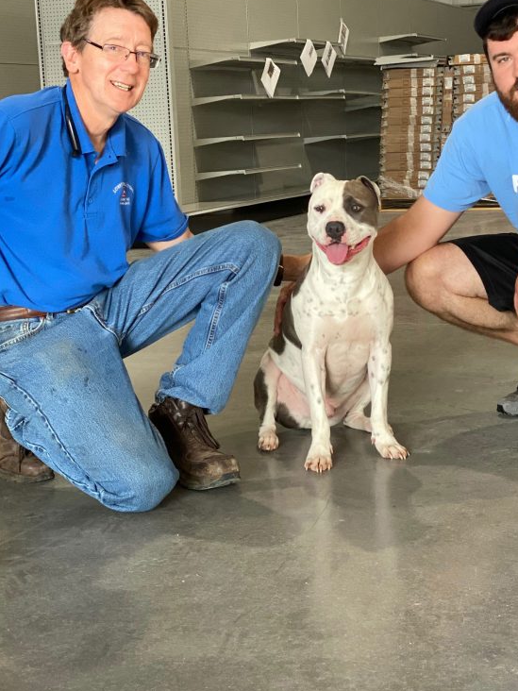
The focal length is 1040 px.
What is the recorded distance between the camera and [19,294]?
104 inches

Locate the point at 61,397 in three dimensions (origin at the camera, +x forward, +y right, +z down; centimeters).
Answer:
(251, -47, 12)

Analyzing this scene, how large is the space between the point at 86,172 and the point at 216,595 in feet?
3.87

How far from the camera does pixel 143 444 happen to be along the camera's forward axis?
2.55m

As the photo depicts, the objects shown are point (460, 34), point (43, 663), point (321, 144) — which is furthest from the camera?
point (460, 34)

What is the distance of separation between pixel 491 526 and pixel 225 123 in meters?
7.25

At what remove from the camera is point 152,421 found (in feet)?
9.45

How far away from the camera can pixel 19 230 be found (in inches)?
103

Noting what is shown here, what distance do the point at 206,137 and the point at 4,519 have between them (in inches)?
260

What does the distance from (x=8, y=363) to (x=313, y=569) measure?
0.92 metres

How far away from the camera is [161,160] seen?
9.85 ft

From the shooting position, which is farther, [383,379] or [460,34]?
[460,34]

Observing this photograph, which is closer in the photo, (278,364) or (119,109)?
(119,109)

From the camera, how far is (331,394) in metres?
3.13

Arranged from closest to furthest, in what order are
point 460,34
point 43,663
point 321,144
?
1. point 43,663
2. point 321,144
3. point 460,34

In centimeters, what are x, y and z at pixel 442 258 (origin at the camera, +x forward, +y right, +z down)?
(339, 60, -29)

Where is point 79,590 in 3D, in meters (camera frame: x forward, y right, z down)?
(2.15, -0.36, 0.50)

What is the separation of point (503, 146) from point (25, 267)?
58.4 inches

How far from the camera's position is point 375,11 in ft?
41.2

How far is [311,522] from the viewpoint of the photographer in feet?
8.07

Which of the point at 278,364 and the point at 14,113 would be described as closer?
the point at 14,113

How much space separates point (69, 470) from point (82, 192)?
2.34 feet

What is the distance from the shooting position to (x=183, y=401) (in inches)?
111
